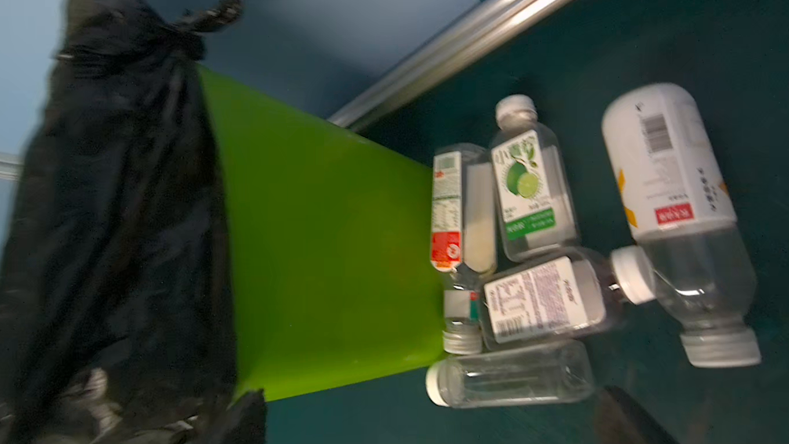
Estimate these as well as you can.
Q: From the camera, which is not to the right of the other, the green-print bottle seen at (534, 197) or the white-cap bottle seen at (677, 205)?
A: the green-print bottle
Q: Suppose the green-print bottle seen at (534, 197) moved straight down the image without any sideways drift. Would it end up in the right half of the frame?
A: yes
